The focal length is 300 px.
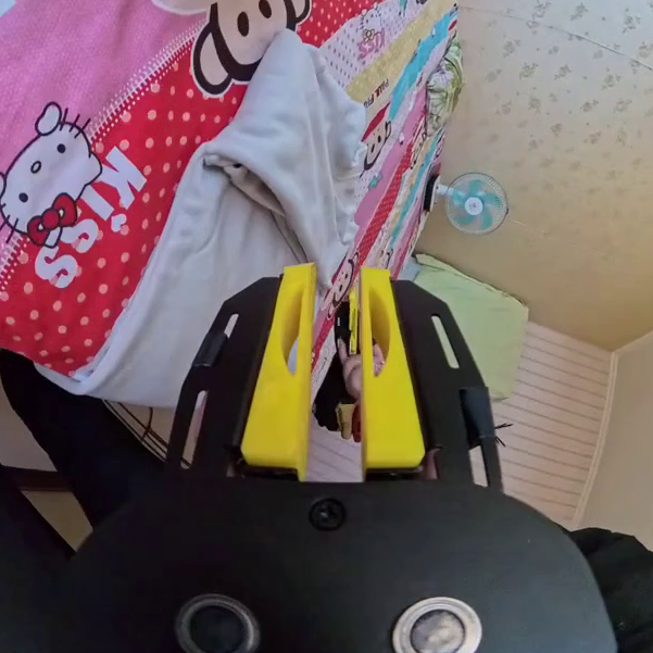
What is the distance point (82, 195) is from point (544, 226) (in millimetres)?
2103

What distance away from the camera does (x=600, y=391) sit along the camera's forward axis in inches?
87.22

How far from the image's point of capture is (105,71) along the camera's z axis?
11.7 centimetres

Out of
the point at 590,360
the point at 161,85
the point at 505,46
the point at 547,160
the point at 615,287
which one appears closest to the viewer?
the point at 161,85

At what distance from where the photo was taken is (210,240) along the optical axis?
0.280 metres

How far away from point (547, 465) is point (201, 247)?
117.40 inches

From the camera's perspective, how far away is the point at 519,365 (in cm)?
234.8

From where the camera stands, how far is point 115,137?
0.493 feet

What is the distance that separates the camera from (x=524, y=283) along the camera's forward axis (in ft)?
6.848

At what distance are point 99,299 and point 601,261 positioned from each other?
2388mm

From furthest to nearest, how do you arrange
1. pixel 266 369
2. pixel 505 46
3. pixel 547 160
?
pixel 547 160
pixel 505 46
pixel 266 369

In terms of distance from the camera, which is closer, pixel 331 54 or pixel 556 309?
pixel 331 54

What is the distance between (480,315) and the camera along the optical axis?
2270 millimetres

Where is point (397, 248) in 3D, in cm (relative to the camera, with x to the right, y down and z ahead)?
(29.9, -32.5, 123.3)

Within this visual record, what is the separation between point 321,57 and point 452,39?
1.082 m

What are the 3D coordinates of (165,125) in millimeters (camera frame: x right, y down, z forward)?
(-124, -144, 177)

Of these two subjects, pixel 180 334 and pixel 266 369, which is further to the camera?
pixel 180 334

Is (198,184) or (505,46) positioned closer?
(198,184)

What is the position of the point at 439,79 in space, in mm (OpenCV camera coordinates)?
(400, -860, 799)

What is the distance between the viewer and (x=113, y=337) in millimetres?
222

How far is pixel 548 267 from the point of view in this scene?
5.931ft

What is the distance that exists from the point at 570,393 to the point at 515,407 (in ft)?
2.128

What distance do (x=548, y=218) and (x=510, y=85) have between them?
87.5 centimetres
